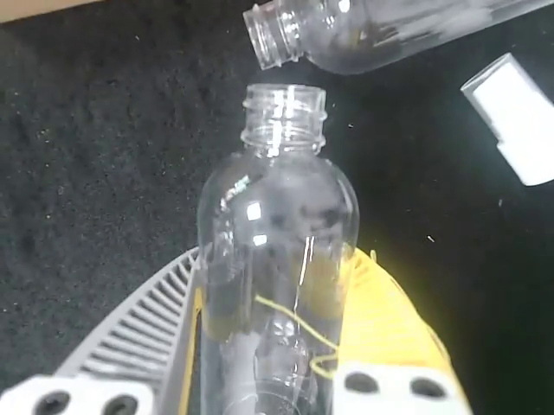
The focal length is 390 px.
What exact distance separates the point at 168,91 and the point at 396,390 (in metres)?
0.131

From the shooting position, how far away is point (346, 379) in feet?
0.247

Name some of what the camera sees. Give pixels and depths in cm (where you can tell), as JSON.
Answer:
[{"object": "clear bottle", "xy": [279, 208]}, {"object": "uncapped bottle", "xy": [381, 29], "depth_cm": 12.2}]

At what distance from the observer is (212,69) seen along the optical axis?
155mm

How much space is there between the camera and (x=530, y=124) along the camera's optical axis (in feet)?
0.476

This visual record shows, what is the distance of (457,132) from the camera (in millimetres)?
150

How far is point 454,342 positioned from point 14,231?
183 millimetres

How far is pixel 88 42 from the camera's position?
0.521 ft

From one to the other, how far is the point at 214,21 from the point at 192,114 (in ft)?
0.122

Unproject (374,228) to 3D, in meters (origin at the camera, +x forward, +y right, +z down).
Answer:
(0.153, 0.042, 0.010)

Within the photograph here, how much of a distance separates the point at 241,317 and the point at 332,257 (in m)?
0.027

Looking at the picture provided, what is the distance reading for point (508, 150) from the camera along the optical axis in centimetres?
14.7

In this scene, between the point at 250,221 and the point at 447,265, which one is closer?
the point at 250,221

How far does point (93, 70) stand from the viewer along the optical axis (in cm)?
15.9

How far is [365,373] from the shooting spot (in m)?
0.077

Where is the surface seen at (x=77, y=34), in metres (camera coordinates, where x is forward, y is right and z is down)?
(0.159, -0.076, -0.068)

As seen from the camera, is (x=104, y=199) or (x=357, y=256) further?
(x=104, y=199)
